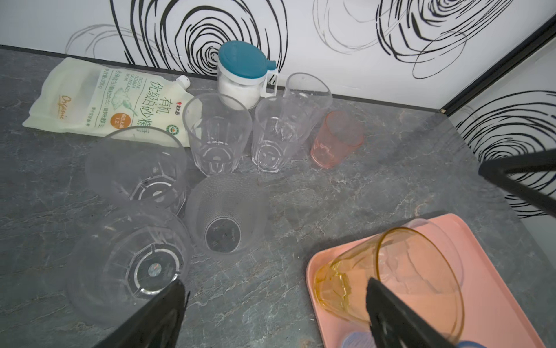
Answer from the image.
[request] I need to know: is the cream spouted pouch located at 102,99 nearer the camera than the spot at pixel 411,216 is? (Y/N)
[reply] Y.
[request] I need to know: is the spot at pixel 307,46 nearer the camera than the spot at pixel 145,24 is? (Y/N)
[reply] N.
[request] I need to know: is the spot at pixel 386,25 nearer the camera than the spot at pixel 102,34 is? (Y/N)
[reply] N.
[request] I need to know: is the spot at pixel 78,168 nearer the camera than the spot at pixel 378,336 is? (Y/N)
[reply] N.
